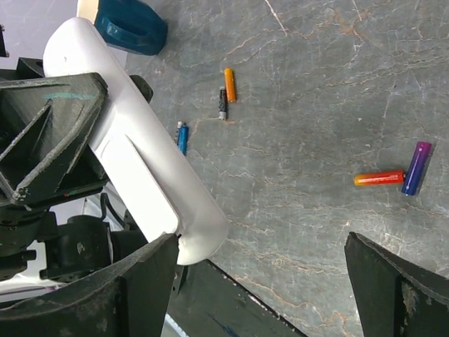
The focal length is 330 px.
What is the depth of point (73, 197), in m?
0.212
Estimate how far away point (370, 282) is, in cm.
11.6
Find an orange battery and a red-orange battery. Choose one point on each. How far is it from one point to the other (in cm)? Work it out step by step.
Orange battery: pixel (229, 78), depth: about 40.7 cm
Red-orange battery: pixel (394, 176), depth: about 26.5 cm
Difference across the image: about 20.1 cm
Depth difference = 40.7 - 26.5 = 14.2 cm
Distance = sqrt(difference across the image^2 + depth difference^2) = sqrt(20.1^2 + 14.2^2) = 24.6 cm
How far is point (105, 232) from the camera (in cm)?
44.2
